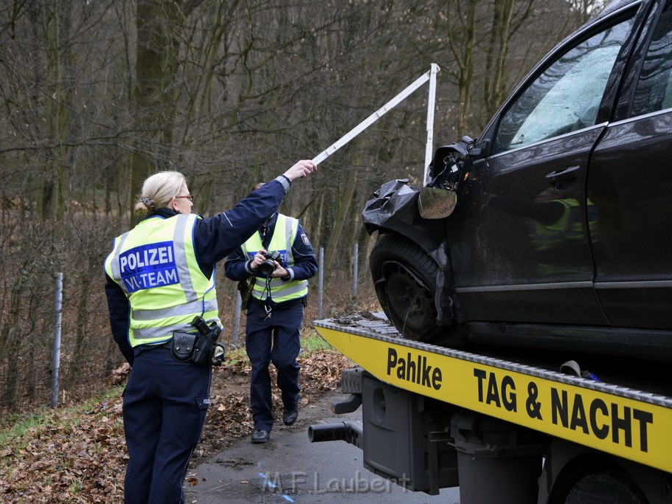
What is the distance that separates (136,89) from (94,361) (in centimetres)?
516

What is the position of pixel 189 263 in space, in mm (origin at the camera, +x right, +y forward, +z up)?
(-747, 4015, -60)

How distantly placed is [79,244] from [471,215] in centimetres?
770

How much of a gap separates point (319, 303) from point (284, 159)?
2973 millimetres

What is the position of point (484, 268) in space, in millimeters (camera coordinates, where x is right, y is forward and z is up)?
(734, 3883, -80)

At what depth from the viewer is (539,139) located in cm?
374

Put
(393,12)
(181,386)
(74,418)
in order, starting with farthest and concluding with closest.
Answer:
(393,12) → (74,418) → (181,386)

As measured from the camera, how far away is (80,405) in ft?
29.1

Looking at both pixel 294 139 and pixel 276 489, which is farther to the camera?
pixel 294 139

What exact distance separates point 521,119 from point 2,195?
28.1ft

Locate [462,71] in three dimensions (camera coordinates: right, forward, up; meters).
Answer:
(2.48, 15.43, 3.55)

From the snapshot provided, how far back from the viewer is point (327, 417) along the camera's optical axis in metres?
7.64

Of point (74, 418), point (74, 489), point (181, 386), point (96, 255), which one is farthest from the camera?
point (96, 255)

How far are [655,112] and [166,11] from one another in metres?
11.4

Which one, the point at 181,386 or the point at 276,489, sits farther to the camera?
the point at 276,489

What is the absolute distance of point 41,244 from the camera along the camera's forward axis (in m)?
9.52

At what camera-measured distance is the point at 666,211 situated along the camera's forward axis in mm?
2811

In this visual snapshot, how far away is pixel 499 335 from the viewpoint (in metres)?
3.85

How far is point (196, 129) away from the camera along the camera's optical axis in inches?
523

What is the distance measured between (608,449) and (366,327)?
2.48 meters

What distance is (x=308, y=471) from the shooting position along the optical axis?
5875 millimetres

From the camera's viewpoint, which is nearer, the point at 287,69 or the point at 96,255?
the point at 96,255

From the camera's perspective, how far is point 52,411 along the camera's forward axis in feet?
28.3
